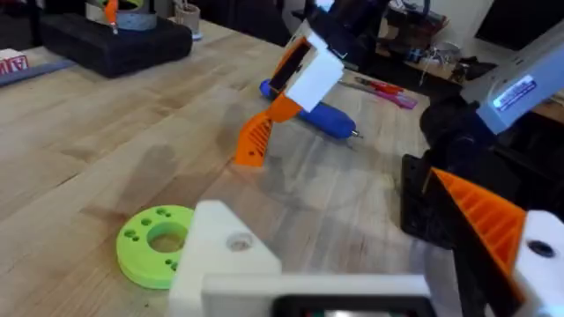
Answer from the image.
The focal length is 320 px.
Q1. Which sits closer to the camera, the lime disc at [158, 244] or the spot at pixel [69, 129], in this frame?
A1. The lime disc at [158, 244]

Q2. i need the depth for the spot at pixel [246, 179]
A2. 43 cm

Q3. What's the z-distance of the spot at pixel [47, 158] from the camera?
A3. 38 cm

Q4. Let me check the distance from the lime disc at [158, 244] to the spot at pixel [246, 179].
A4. 15 cm

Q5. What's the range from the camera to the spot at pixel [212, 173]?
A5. 43 cm

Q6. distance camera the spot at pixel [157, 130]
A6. 48 cm

